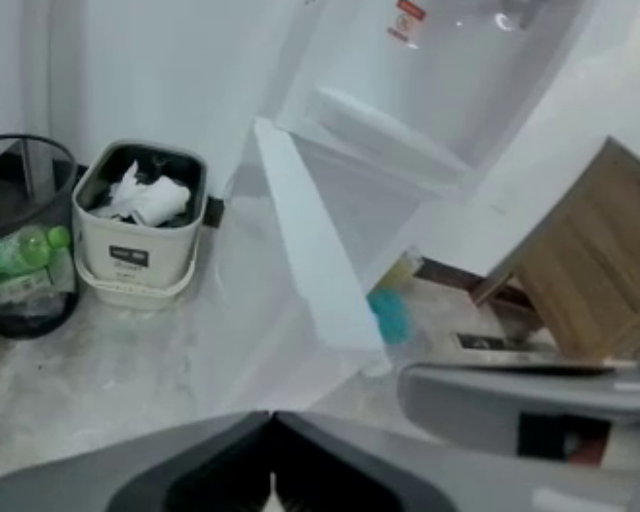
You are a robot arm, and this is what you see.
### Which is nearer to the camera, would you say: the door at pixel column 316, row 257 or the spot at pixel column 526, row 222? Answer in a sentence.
Between the door at pixel column 316, row 257 and the spot at pixel column 526, row 222, the one more in the foreground is the door at pixel column 316, row 257.

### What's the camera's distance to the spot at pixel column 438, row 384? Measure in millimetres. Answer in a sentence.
The spot at pixel column 438, row 384 sits 100 millimetres from the camera.

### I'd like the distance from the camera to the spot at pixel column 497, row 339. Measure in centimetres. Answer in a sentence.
From the viewpoint of this photo, the spot at pixel column 497, row 339 is 95.9 centimetres away.

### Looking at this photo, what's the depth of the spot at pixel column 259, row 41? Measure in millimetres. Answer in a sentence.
In camera coordinates, the spot at pixel column 259, row 41 has a depth of 443 millimetres.

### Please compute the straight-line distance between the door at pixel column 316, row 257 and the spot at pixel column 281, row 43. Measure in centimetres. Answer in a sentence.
The real-world distance between the door at pixel column 316, row 257 and the spot at pixel column 281, row 43 is approximately 47.0 centimetres.

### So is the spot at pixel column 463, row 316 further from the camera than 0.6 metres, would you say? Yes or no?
Yes

